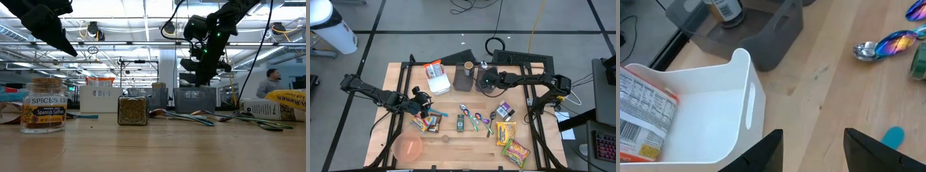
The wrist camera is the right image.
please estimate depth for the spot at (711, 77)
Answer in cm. It's 30.8 centimetres away.
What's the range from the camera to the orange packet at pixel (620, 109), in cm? It's 24.9 centimetres away.
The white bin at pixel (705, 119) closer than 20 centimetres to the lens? No
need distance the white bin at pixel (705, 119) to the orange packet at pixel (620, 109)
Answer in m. Best guess: 0.099 metres.
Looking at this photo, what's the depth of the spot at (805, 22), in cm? It's about 37.2 centimetres away.
